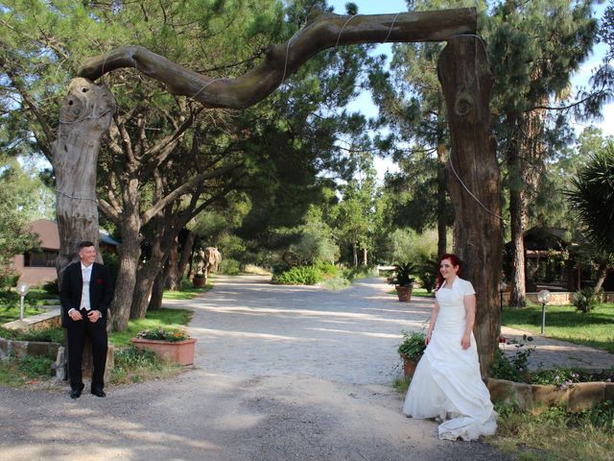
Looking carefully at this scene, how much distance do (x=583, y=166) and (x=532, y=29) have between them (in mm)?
4382

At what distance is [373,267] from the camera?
57500 millimetres

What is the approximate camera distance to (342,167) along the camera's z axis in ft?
44.1

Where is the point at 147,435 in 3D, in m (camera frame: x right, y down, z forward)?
(-1.31, 1.69, 4.59)

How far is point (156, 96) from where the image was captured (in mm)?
9484

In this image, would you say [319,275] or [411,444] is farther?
[319,275]

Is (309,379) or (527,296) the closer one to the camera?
(309,379)

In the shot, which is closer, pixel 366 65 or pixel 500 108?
pixel 366 65

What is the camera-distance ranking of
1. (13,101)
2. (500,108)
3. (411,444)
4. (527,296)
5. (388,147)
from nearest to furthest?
(411,444), (13,101), (388,147), (500,108), (527,296)

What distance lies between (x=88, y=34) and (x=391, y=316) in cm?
1196

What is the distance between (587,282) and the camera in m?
26.2

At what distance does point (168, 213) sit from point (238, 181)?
3.00m

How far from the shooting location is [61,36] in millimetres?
8297

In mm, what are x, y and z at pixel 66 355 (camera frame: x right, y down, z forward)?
(-2717, 1415, 6312)

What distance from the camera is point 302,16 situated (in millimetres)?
10680

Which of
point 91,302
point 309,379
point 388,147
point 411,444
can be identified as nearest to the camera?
point 411,444

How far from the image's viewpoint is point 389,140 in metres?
12.3

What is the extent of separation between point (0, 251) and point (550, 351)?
14838mm

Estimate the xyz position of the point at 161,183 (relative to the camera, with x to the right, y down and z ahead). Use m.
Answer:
(-3.70, -1.18, 14.21)

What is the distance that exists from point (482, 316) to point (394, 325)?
927 cm

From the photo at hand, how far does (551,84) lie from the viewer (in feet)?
52.2

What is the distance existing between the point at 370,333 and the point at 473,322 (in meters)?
7.69

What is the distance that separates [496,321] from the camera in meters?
5.64
